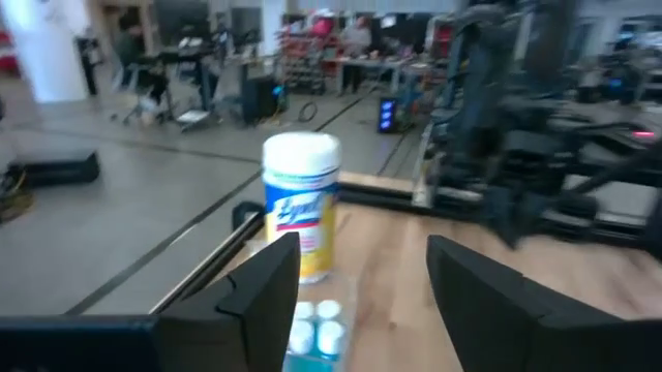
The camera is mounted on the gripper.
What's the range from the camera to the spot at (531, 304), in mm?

62 millimetres

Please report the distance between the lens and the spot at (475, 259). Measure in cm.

8.5 centimetres

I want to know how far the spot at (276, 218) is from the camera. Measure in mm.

471 millimetres

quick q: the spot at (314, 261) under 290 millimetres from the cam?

no

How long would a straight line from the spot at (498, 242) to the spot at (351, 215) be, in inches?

12.3 inches

